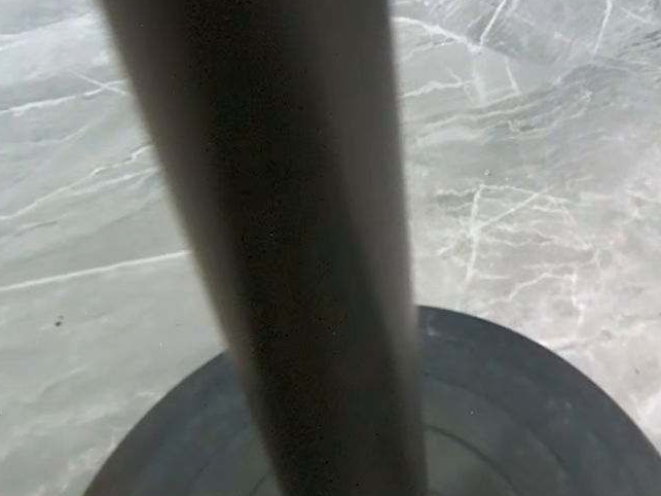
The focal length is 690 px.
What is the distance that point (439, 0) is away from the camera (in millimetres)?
254

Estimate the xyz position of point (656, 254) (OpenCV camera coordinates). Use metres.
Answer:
(0.084, 0.001, 0.168)

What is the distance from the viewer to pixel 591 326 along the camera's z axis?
0.514ft

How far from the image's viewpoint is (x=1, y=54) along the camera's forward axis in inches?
9.76

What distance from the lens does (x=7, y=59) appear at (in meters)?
0.246

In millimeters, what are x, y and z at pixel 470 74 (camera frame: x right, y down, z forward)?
(47, -55, 222)

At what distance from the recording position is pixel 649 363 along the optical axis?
149 millimetres

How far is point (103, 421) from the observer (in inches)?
6.12

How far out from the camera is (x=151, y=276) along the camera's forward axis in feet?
0.589

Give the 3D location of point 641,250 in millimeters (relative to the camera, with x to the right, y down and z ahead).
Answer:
(81, 0, 169)

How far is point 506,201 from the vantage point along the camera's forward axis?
184mm

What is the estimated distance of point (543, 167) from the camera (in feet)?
0.629
